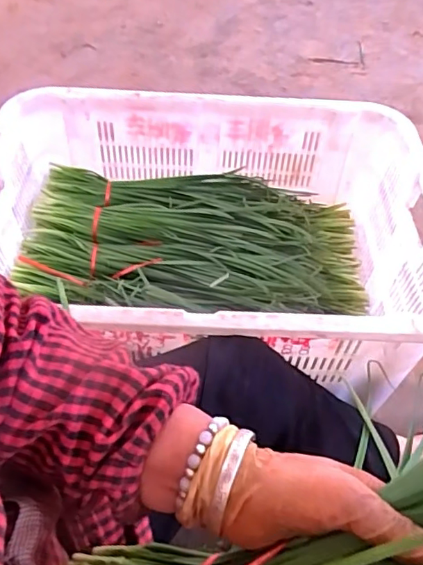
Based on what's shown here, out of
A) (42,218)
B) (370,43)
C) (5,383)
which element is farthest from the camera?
(370,43)

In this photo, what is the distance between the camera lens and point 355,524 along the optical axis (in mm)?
284

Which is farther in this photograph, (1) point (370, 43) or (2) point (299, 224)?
(1) point (370, 43)

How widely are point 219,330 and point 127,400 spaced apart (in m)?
0.275

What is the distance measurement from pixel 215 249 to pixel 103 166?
0.301m

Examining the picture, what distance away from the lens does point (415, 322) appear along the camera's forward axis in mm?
599

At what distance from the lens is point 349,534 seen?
294mm

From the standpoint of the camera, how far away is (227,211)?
94.3 centimetres

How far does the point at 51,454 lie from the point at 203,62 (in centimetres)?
157.7

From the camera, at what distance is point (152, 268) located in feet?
2.774

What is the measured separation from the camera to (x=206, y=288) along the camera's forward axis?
0.829m

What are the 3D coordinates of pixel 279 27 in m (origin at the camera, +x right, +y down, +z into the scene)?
(0.245, -0.917, 1.801)

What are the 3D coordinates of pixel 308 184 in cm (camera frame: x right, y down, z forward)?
(19.0, -19.2, 100.2)

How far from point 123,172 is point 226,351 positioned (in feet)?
1.767

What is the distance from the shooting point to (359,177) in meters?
0.965

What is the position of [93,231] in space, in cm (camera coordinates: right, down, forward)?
(-20.6, -9.0, 89.9)

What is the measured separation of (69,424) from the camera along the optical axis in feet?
1.052

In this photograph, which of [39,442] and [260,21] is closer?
[39,442]

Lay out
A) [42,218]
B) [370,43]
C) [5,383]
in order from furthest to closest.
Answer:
[370,43] > [42,218] > [5,383]

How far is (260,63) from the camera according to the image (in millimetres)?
1676

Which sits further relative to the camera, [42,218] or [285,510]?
[42,218]

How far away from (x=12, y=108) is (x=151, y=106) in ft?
0.772

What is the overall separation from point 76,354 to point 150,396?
0.205ft
